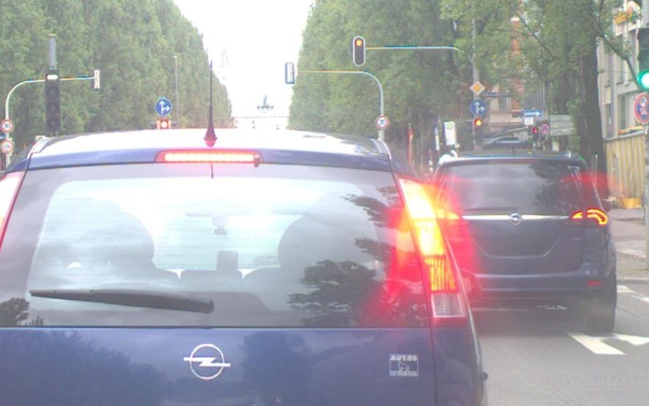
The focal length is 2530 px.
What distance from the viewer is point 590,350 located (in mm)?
20447

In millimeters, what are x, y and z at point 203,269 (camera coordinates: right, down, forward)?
(-330, 181, 6907)

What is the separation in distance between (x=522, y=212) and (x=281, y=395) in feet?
50.3

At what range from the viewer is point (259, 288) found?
23.9 ft

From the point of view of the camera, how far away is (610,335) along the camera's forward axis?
2236cm

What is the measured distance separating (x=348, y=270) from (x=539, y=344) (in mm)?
14269

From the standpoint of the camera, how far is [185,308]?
731 centimetres

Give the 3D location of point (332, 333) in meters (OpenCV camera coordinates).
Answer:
(0.02, 0.35, 6.83)

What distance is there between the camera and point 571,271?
22081 millimetres

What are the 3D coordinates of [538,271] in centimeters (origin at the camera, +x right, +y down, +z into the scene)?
(186, 59, 2209)

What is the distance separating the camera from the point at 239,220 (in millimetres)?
9940

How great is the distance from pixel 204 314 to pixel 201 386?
22 cm

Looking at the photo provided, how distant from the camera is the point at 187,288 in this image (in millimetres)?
7275

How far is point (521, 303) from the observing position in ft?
73.7

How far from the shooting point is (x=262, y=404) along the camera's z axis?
22.3 ft
